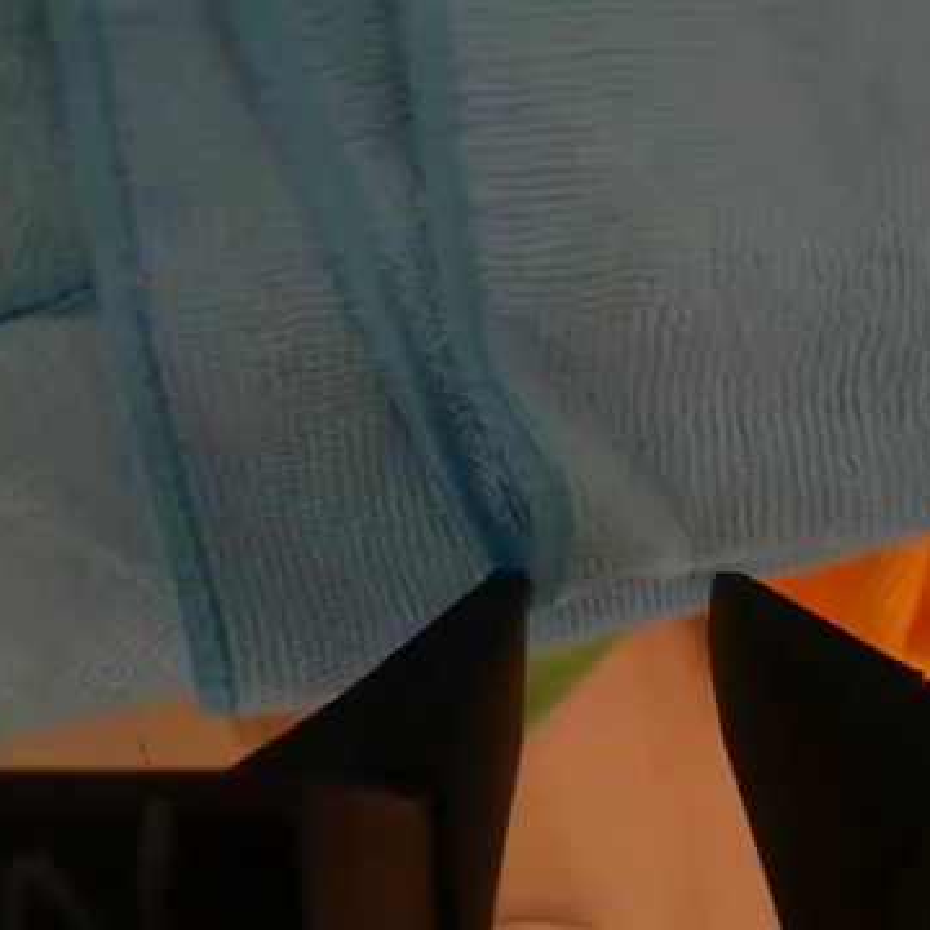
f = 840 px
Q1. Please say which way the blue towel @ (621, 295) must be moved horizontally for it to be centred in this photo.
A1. Left.

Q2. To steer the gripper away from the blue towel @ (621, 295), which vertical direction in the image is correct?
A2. Down.

